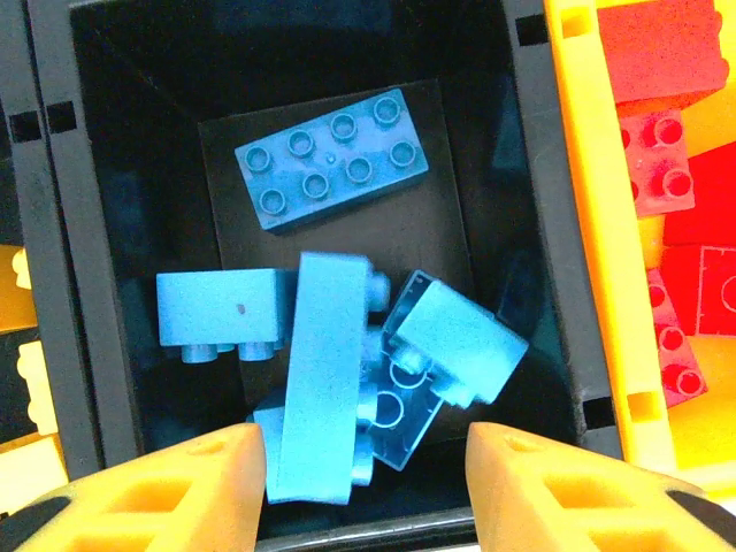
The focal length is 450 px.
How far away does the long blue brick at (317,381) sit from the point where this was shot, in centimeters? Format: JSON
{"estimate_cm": 12.6}
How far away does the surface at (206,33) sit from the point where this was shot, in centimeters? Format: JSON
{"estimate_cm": 12.2}
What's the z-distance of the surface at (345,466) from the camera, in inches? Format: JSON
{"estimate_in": 5.0}
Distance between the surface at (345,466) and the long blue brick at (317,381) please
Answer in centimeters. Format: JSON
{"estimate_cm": 2.5}
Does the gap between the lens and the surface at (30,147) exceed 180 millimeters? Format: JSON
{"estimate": false}
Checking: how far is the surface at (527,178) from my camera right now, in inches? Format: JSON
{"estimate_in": 4.2}
